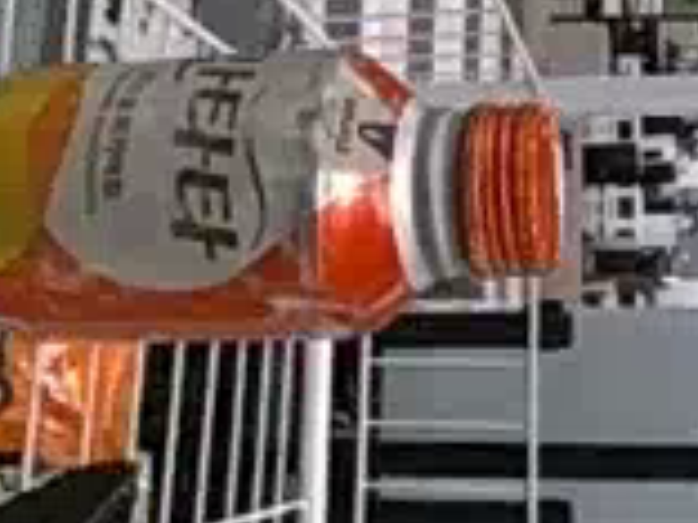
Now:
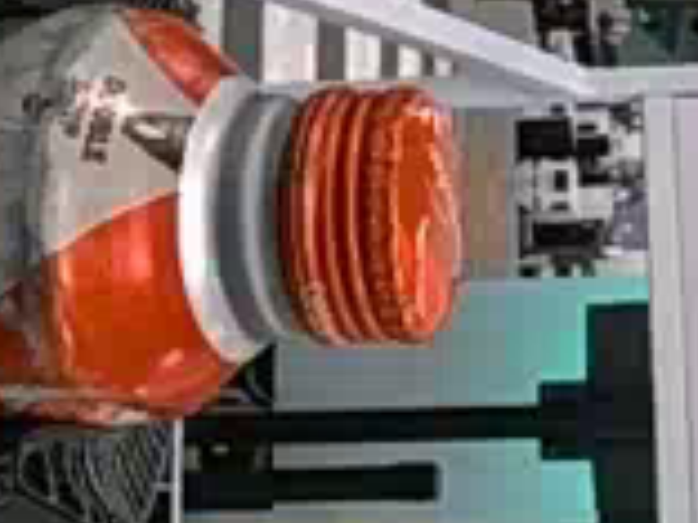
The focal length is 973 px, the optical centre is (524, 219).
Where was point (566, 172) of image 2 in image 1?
[631, 198]
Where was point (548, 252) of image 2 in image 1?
[611, 279]
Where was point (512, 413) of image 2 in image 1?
[677, 452]
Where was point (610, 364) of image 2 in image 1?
out of view
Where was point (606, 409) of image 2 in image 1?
out of view
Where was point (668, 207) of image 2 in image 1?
out of view
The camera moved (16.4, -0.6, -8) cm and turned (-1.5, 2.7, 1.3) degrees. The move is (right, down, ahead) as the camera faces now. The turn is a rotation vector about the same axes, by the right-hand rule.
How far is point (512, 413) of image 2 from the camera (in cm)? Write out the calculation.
Same point in image 1: (677, 452)
Lens distortion: small
With the camera's turn undone = (677, 452) rotated by (1.5, -2.7, -1.3) degrees = (634, 421)
Parallax in x = 634 - 512 = 122 px
Pixels from centre = 634 - 524 = 110 px
Depth = (focal length * move right - pixels from centre * move ahead) / parallax = (973 * 16.4 - 110 * (-8)) / 122 = (15957.2 - (-880)) / 122 = 16837.2 / 122 = 138.0 cm
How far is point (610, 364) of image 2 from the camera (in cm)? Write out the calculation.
Same point in image 1: out of view, so can't triangulate
Depth: about 143.6 cm
